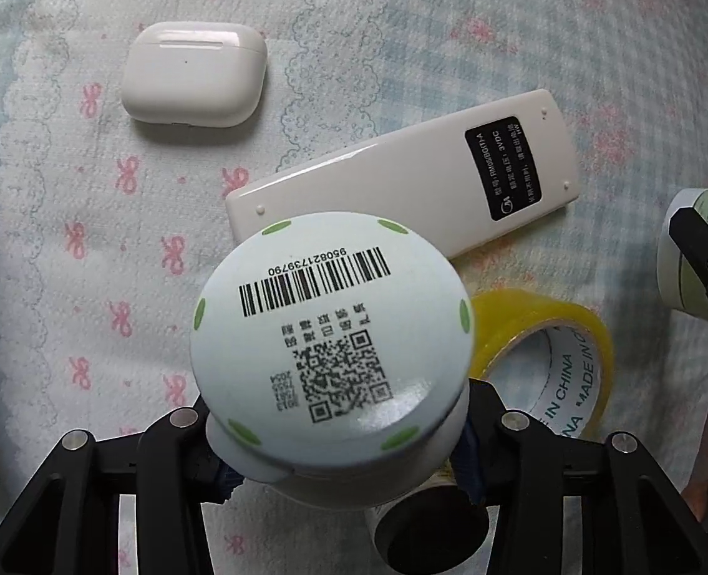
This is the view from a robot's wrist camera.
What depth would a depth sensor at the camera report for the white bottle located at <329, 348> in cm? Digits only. 7.0
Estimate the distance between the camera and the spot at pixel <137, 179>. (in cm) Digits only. 13.4
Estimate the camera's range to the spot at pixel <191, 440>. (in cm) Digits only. 7.7
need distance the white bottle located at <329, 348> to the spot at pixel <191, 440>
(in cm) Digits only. 4.1
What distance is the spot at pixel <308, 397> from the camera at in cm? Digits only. 6.6
